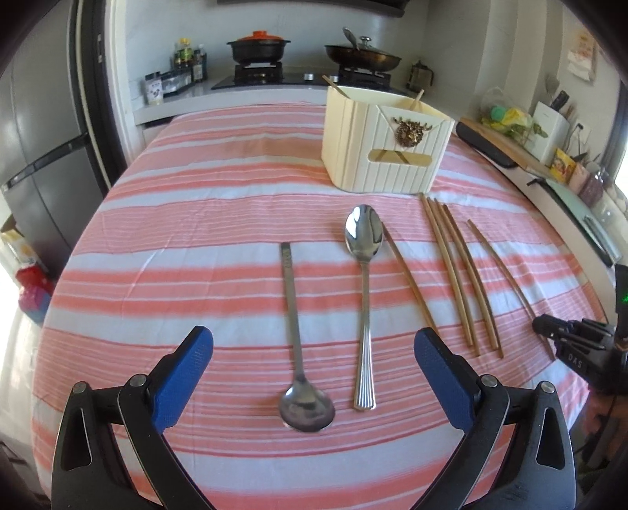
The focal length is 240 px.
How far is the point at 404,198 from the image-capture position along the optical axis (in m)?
0.318

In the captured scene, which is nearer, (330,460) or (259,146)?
(330,460)

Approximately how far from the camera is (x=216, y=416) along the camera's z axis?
13.1 cm

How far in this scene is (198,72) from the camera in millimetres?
767

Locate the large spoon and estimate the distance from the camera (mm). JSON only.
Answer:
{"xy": [365, 290], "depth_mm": 213}

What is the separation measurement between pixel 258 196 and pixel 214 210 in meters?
0.058

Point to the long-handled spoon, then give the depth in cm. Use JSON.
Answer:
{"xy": [296, 337], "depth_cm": 17.8}

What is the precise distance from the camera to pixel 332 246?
245 mm

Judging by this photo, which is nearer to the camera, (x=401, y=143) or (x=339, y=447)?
(x=339, y=447)

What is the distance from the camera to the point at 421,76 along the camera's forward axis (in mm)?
896

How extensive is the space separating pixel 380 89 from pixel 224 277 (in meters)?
0.921

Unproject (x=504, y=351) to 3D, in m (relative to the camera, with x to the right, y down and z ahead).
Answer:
(0.192, 0.091, 0.171)

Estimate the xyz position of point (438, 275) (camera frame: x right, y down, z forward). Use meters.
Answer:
(0.133, 0.017, 0.229)

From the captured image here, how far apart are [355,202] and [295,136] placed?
0.766 ft

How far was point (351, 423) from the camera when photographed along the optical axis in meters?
0.137

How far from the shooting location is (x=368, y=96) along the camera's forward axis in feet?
1.026

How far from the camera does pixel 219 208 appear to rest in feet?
0.895

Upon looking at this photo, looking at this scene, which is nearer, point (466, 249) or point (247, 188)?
point (466, 249)

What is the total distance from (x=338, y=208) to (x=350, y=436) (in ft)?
0.786
